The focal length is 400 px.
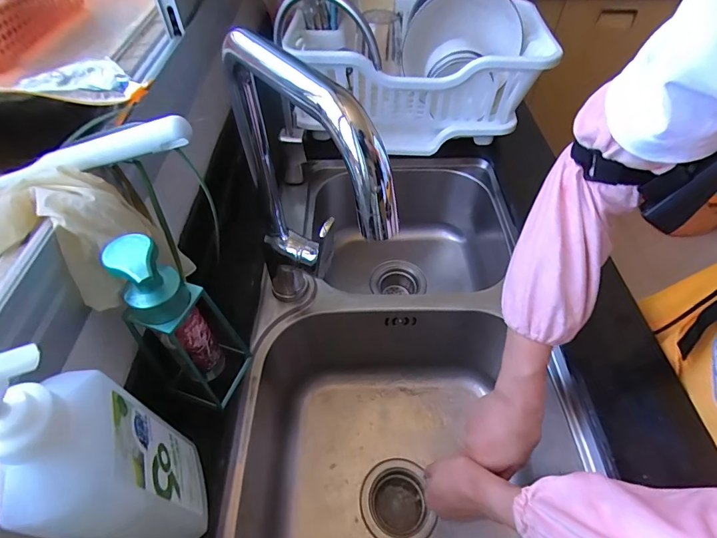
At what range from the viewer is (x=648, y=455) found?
43.3 centimetres

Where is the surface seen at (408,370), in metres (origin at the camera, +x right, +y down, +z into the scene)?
(0.083, 0.169, 0.659)

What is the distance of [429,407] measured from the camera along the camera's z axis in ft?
2.100

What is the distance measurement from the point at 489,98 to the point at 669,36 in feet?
1.464

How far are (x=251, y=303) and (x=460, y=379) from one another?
356 mm

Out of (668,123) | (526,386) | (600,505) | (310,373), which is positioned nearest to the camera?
(668,123)

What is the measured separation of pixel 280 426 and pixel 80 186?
428 mm

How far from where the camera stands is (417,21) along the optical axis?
0.656 meters

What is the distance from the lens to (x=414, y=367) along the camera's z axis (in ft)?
2.161

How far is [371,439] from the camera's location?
0.617 metres

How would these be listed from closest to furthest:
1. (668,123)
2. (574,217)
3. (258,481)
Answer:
1. (668,123)
2. (574,217)
3. (258,481)

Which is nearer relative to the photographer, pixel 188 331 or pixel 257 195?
pixel 188 331

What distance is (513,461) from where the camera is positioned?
16.59 inches

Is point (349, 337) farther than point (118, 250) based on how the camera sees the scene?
Yes

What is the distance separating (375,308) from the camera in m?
0.550

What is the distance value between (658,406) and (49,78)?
32.22 inches

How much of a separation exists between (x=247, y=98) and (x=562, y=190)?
290mm

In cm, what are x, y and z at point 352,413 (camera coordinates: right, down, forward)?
(-1.0, 23.2, 63.3)

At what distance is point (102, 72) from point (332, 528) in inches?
26.38

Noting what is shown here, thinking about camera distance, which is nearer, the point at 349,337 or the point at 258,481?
the point at 258,481

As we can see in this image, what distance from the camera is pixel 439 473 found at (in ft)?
1.476

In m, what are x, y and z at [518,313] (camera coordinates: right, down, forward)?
(0.161, 0.045, 0.397)

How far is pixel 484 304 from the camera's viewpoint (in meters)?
0.541
